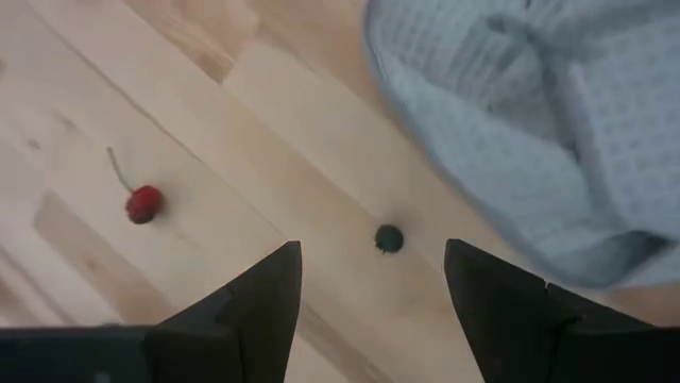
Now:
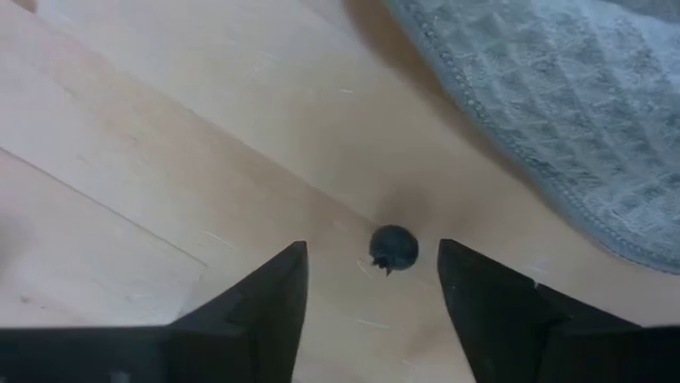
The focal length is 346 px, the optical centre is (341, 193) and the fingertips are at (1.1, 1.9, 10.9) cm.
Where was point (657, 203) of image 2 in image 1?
[558, 238]
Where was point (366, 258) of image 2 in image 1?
[371, 242]
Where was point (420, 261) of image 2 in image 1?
[405, 249]
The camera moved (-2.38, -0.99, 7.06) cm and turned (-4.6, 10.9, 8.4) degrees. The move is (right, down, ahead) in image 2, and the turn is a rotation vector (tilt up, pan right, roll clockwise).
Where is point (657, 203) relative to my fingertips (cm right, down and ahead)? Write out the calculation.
Same point in image 1: (558, 238)
Lens distortion: small
Corrected for the turn = (558, 238) rotated by (4.6, -10.9, -8.4) degrees = (477, 183)
Parallax in x = 477 − 657 = -180 px
Pixels from centre = 477 − 341 = 136 px
Depth = (focal length × move right − pixels from centre × move ahead) ÷ parallax = (346 × (-2.38) − 136 × 7.06) ÷ (-180) = (-823.48 − 960.16) ÷ (-180) = -1783.64 ÷ (-180) = 9.9 cm
Right of the camera ≈ 9.2 cm
Down from the camera ≈ 0.3 cm
Offset = (right, down, depth) − fingertips = (9.2, 0.3, 9.9) − (1.1, 1.9, 10.9) = (8.1, -1.6, -1.0) cm
Between the fingers? no
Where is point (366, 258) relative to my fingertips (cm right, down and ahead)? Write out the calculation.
Same point in image 1: (371, 242)
Lens distortion: small
Corrected for the turn = (371, 242) rotated by (4.6, -10.9, -8.4) degrees = (310, 214)
Parallax in x = 310 − 366 = -56 px
Pixels from centre = 310 − 341 = -31 px
Depth = (focal length × move right − pixels from centre × move ahead) ÷ parallax = (346 × (-2.38) − (-31) × 7.06) ÷ (-56) = (-823.48 − (-218.86)) ÷ (-56) = -604.62 ÷ (-56) = 10.8 cm
Right of the camera = (x − centre x) × depth ÷ focal length = (366 − 341) × 10.8 ÷ 346 = 0.8 cm
Down from the camera = (y − centre y) × depth ÷ focal length = (258 − 193) × 10.8 ÷ 346 = 2.0 cm
Offset = (right, down, depth) − fingertips = (0.8, 2.0, 10.8) − (1.1, 1.9, 10.9) = (-0.3, 0.1, -0.1) cm
Between the fingers? yes
